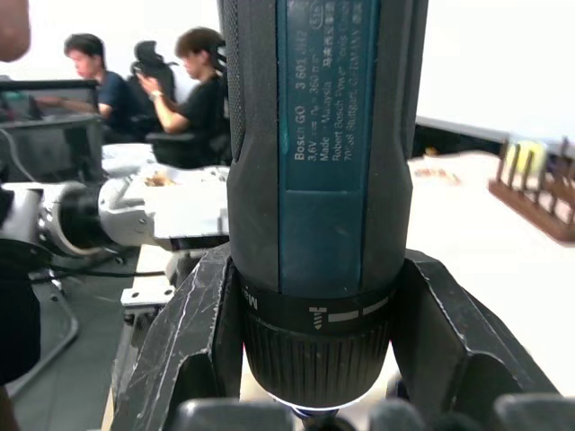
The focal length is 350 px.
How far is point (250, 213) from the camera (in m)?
0.066
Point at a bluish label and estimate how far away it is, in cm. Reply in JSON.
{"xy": [326, 36], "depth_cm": 5.6}
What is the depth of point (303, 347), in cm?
7.3
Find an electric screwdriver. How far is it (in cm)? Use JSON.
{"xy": [324, 72], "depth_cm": 5.7}
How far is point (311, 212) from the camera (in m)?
0.063
